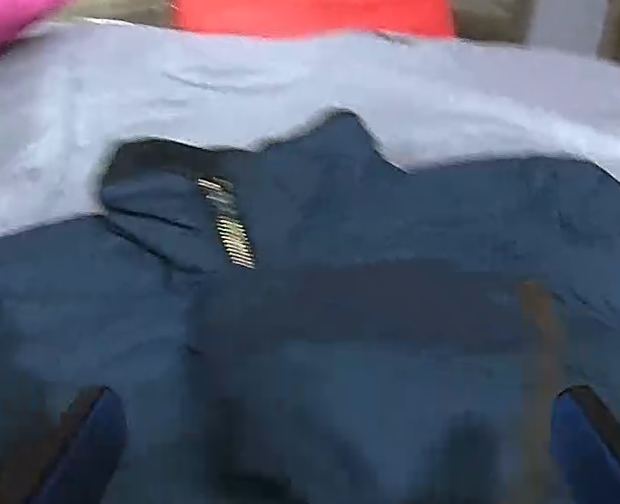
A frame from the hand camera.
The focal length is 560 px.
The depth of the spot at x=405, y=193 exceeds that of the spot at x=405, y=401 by 137 mm.
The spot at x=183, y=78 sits 533 mm from the camera.
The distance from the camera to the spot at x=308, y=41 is 637 mm.
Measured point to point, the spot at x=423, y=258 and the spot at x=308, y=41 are 438 mm apart.
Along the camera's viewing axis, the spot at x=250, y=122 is 481 mm out.
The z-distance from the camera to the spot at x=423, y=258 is 288 mm.
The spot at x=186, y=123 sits 485 mm from the camera.
